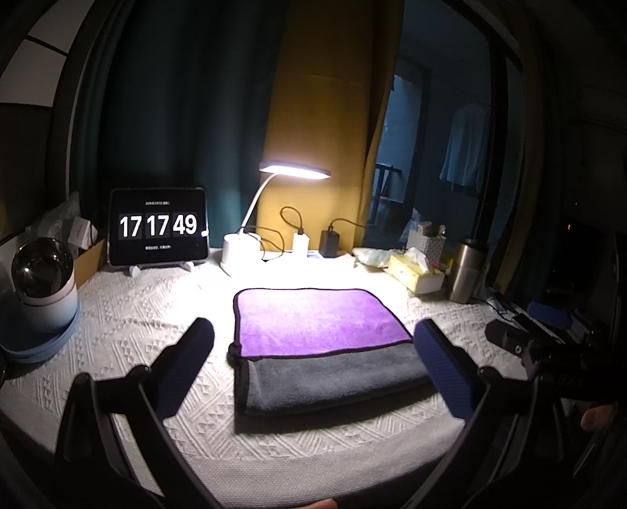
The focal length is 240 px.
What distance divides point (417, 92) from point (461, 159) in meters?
1.009

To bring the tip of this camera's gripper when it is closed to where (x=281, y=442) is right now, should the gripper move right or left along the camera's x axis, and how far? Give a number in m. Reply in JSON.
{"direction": "left", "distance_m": 0.032}

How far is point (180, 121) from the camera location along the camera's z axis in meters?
0.462

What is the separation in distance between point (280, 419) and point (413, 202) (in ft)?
8.249

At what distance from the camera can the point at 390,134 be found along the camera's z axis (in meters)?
2.429

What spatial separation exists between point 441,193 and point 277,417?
7.561 feet

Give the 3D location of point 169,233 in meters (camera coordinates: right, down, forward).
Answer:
(-0.329, -0.044, 0.486)

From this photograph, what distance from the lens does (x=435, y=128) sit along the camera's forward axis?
192.6 centimetres

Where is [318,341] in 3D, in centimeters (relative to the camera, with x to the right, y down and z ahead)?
(1.0, 13.9, 35.9)

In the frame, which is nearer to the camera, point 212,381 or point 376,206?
point 212,381

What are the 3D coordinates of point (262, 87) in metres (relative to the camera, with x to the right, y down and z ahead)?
(-0.123, -0.414, 0.489)

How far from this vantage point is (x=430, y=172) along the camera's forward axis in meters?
2.089

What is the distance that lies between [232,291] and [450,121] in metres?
2.334

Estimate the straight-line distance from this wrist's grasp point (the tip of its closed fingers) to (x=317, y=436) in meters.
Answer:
0.182

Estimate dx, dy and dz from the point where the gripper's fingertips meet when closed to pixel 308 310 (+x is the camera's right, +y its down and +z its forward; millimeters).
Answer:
(-7, 73, 309)

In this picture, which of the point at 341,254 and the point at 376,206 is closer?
the point at 341,254

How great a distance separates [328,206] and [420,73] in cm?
252.7

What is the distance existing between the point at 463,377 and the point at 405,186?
2588 mm

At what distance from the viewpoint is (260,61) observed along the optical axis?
1.482ft

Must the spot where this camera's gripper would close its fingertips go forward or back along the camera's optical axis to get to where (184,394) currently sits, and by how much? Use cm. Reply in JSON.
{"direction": "back", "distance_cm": 5.6}

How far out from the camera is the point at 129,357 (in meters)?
0.233

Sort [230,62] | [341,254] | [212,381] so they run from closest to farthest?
[212,381], [230,62], [341,254]

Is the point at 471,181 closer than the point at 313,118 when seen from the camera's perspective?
No

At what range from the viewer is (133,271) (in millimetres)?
409

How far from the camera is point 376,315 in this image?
0.451m

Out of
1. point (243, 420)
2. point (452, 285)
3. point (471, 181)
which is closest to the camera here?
point (243, 420)

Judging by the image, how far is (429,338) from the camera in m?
0.096
